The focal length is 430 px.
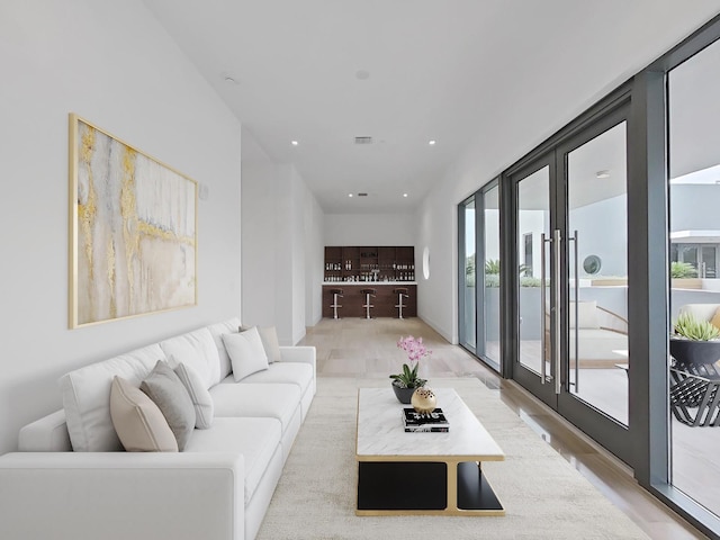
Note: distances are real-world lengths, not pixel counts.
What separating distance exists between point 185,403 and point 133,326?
1.00m

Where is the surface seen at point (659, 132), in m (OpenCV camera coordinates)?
(1.72, -0.79, 2.49)

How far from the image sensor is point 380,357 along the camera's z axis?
21.2 feet

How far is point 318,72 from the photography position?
4.06m

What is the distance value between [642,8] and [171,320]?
12.2 feet

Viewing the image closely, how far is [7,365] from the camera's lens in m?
1.89

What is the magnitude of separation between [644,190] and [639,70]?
0.69 m

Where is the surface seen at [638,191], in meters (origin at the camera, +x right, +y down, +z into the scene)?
(1.65, -0.46, 2.58)

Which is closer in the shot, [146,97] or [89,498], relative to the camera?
[89,498]

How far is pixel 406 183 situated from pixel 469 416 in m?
6.89

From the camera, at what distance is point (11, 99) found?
1.92 meters

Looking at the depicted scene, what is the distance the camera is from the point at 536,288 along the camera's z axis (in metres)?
4.39

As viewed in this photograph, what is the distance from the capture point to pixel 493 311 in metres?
5.88

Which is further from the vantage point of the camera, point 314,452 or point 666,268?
point 314,452

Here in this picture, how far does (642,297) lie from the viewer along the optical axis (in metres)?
2.55

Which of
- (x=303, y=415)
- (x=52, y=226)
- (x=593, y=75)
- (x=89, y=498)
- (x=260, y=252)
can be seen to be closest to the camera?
(x=89, y=498)

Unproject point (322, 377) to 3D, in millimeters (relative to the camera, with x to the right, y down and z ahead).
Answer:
(-449, 1281, 5184)

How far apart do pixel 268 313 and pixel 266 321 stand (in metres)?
0.13

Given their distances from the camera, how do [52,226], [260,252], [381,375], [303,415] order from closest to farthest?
[52,226], [303,415], [381,375], [260,252]

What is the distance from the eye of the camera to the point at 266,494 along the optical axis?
2234mm

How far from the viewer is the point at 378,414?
2.79 meters

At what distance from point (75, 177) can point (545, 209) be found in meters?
3.72

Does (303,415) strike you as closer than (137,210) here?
No
